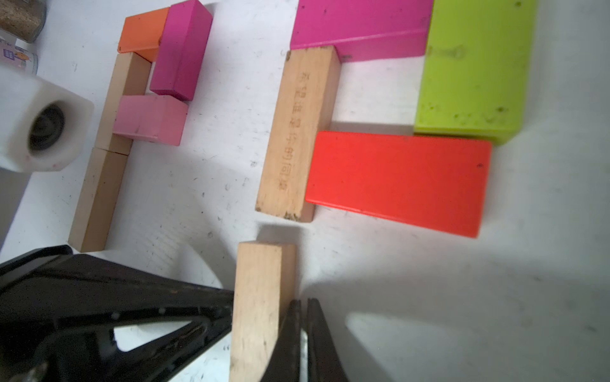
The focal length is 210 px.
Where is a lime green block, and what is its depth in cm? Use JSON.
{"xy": [472, 66], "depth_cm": 7.4}
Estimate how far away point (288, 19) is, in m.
0.125
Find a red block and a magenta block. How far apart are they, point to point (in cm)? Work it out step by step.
Red block: pixel (396, 178), depth ~ 7.9 cm
Magenta block: pixel (360, 23), depth ~ 9.2 cm
Difference across the image ~ 6.4 cm
Depth difference = 9.2 - 7.9 = 1.3 cm
Straight-line distance = sqrt(difference across the image**2 + depth difference**2) = sqrt(6.4**2 + 1.3**2) = 6.5 cm
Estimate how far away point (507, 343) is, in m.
0.071
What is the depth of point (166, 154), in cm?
15.6
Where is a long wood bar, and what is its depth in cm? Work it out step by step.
Pixel: (297, 132)
Opposite edges: (283, 218), (315, 47)
Apparent size = sqrt((315 - 283)**2 + (218 - 47)**2) = 174 px
True size ~ 7.5 cm
Distance from the camera = focal length * true size / apparent size = 210 * 7.5 / 174 = 9.1 cm
